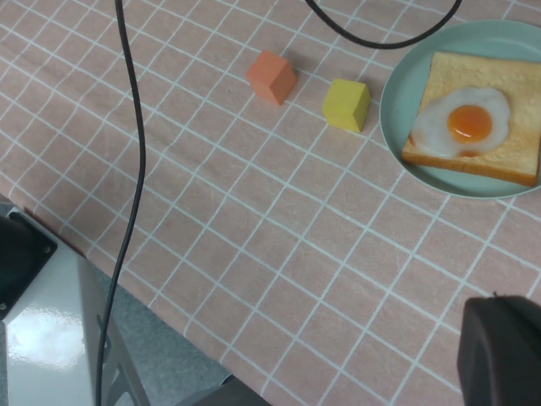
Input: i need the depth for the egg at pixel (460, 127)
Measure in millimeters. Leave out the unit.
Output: 454
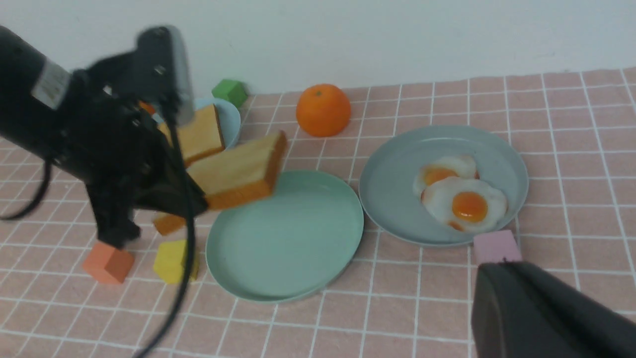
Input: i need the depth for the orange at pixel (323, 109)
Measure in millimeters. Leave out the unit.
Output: 594
